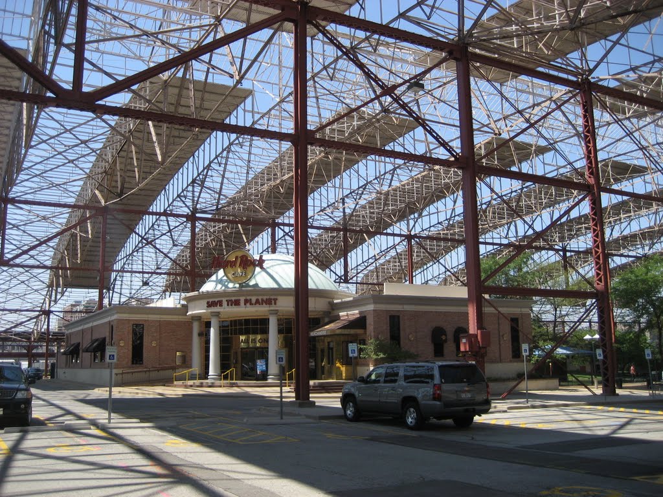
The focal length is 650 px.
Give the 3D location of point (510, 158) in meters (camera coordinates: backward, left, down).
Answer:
(-54.16, -15.01, -7.57)

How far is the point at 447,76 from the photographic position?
1651 inches

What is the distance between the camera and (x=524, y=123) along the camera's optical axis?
46.4 meters

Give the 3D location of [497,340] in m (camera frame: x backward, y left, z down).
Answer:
(-38.72, -9.95, 5.49)

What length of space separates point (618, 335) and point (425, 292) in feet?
75.6

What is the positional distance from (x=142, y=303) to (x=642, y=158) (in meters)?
54.6

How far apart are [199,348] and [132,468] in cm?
3292

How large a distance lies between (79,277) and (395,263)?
3693 centimetres

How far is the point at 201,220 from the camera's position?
50.4 m

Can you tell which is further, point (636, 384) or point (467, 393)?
point (636, 384)

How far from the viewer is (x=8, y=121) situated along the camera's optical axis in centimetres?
3275

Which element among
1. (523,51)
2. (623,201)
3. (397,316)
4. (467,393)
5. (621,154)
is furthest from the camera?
(623,201)

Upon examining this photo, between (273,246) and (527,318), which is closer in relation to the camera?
(527,318)

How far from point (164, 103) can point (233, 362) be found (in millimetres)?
17199

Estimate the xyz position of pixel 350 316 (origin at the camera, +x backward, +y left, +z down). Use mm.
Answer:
(-37750, -1116, 3954)

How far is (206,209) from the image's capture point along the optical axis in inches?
2092

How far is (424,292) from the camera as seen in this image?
3806cm

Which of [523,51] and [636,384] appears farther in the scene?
[636,384]

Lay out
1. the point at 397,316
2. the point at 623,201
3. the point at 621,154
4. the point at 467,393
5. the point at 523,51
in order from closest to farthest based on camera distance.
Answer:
the point at 467,393, the point at 523,51, the point at 397,316, the point at 621,154, the point at 623,201

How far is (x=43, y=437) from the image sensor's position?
15312mm

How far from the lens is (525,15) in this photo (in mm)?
33719

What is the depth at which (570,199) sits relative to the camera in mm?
55625

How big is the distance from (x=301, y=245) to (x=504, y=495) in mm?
16356
